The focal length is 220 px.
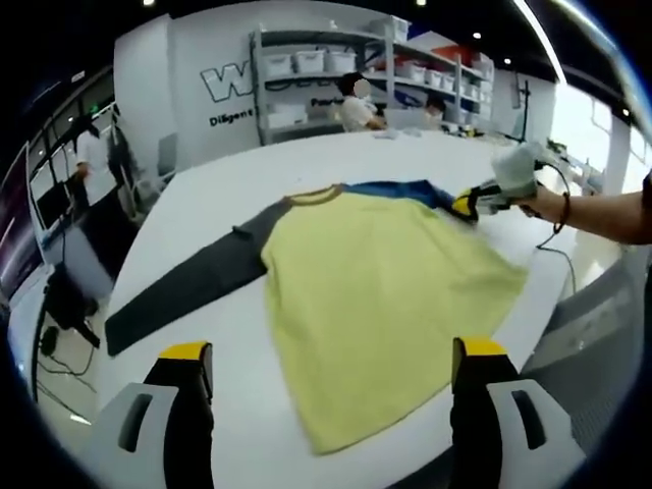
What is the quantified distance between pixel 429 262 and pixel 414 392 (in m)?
0.19

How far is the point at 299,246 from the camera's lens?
12.93 inches

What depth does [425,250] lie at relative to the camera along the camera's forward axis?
309 millimetres

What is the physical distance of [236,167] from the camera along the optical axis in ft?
2.38

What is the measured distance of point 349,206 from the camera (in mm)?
418

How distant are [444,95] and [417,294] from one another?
3.91 metres

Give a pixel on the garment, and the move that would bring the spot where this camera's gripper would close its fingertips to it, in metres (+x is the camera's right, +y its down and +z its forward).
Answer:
[377,295], offset (0.059, 0.012, 0.127)

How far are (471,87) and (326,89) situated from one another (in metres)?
2.76

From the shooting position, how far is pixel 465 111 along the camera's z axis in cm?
287.0

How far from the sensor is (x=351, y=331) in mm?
217

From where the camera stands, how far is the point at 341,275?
28.1 cm

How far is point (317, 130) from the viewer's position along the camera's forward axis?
235.5 centimetres

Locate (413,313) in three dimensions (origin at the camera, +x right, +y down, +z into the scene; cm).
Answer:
(9.5, 8.0, 22.8)

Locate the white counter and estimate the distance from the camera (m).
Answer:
(215, 195), 0.539 m

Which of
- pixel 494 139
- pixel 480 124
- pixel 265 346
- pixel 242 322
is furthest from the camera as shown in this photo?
pixel 480 124

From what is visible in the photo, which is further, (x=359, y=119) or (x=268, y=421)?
(x=359, y=119)

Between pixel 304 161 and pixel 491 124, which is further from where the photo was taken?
pixel 491 124

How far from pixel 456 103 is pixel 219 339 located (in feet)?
13.26

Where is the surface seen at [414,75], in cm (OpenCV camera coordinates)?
(112.7, -225.7, 208.9)
